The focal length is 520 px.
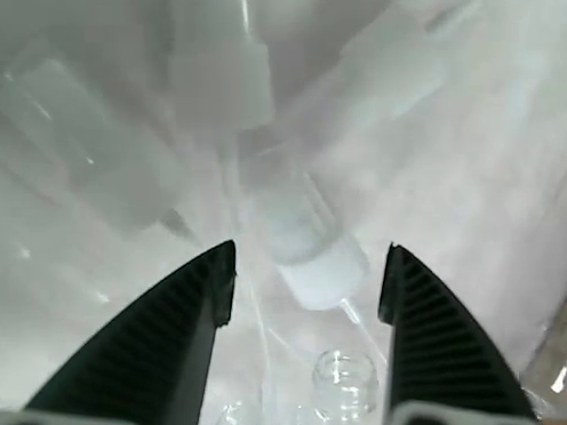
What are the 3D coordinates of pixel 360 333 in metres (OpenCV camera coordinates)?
(0.028, 0.044, 0.194)

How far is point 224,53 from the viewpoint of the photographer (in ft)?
0.44

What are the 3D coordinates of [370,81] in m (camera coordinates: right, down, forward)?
(0.026, -0.039, 0.156)

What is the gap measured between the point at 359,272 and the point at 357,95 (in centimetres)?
6.0

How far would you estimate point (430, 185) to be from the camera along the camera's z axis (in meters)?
0.18

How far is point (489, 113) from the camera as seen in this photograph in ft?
0.59

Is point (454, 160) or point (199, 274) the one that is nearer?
point (199, 274)

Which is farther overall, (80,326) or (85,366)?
(80,326)

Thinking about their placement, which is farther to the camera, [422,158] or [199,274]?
[422,158]

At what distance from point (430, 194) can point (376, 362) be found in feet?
0.23

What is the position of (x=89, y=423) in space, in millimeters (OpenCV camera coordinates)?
(-30, 32, 79)

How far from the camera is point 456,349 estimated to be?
9.9 cm

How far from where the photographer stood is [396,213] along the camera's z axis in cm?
18.0

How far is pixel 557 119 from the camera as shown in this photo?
0.20 metres

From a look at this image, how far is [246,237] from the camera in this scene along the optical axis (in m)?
0.16

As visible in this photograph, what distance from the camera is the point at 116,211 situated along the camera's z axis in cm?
13.8

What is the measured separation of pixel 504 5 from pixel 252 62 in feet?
0.29

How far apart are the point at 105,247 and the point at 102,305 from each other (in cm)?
1.9

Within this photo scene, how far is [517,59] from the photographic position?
17.7 cm

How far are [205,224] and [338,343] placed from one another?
2.91 inches

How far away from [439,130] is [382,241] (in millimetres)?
42
